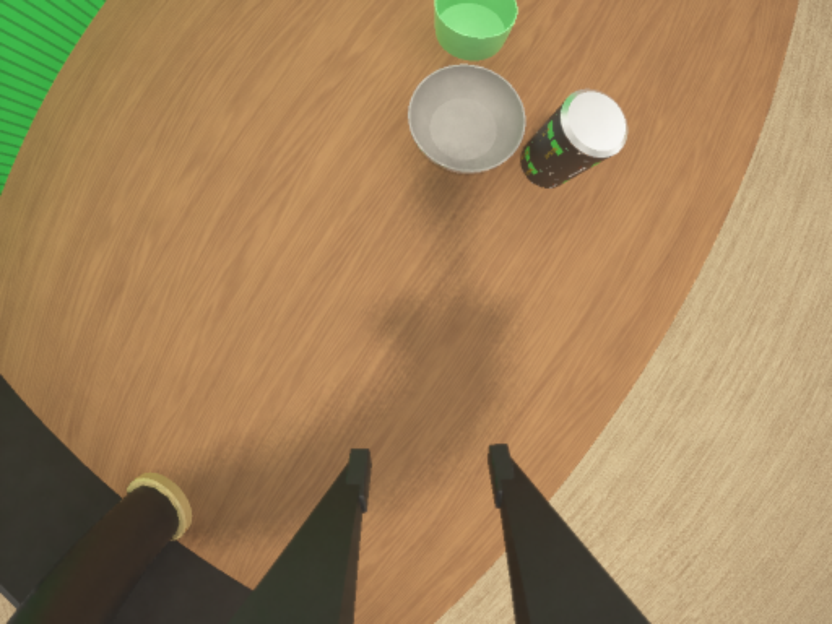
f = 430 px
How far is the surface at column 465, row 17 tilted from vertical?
90°.

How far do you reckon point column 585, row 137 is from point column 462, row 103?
162 millimeters.

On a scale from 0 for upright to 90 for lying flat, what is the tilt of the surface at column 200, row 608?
0°.

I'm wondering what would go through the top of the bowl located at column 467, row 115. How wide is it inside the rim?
101 millimeters.

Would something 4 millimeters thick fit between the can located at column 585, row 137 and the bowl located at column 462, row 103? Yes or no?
Yes.

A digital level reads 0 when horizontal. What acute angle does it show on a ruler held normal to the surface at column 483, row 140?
89°.

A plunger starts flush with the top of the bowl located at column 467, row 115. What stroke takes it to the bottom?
36 millimeters.

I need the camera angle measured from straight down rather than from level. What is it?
6°.

